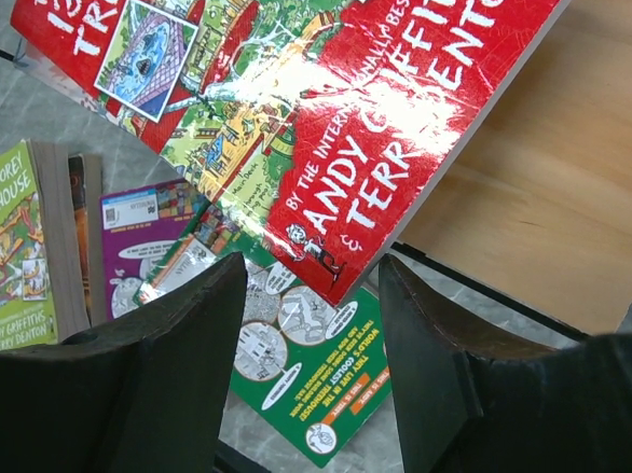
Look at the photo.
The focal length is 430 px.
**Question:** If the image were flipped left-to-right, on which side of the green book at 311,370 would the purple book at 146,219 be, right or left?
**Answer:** Right

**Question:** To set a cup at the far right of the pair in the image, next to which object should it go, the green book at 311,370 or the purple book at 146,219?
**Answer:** The green book

